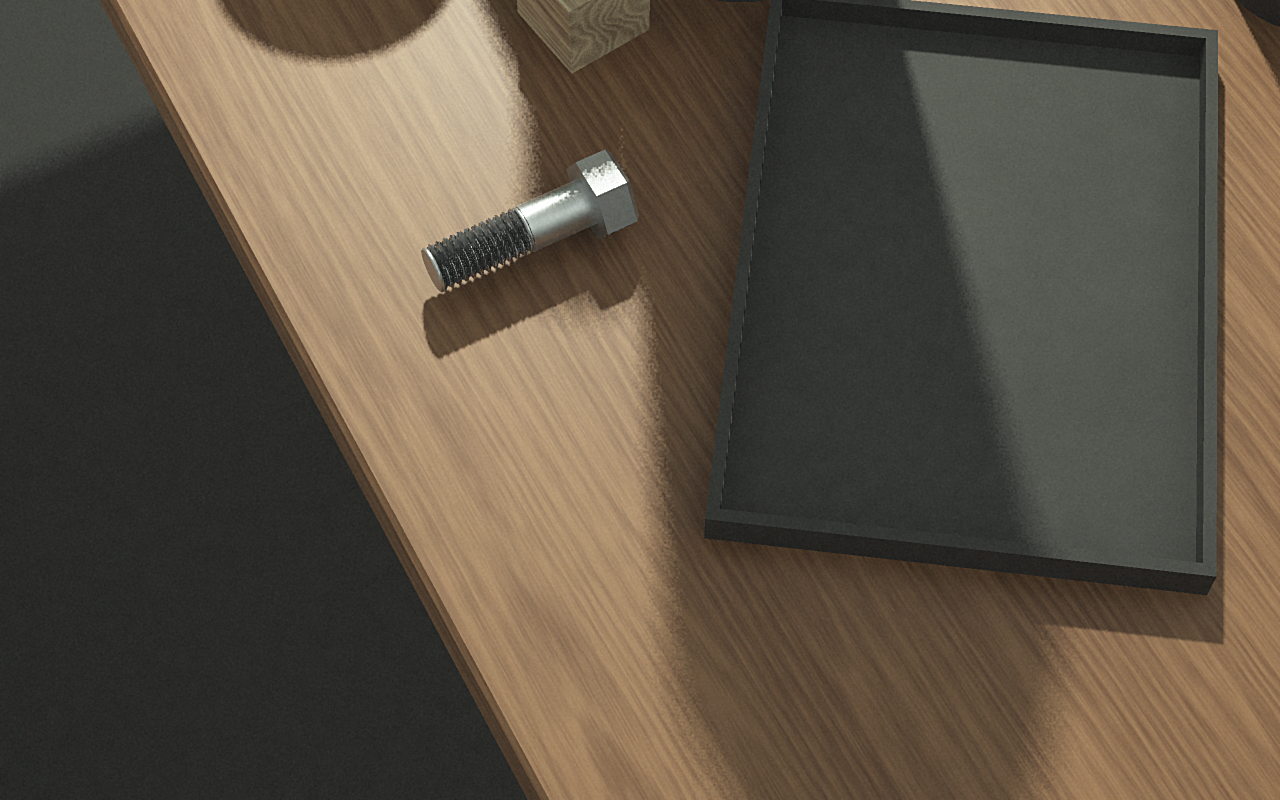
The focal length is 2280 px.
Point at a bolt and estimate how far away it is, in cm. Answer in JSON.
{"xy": [538, 222], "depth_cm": 71.7}
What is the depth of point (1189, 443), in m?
0.70
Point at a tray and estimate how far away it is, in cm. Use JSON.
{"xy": [978, 295], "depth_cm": 72.3}
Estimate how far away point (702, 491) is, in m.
0.69
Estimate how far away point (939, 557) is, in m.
0.68
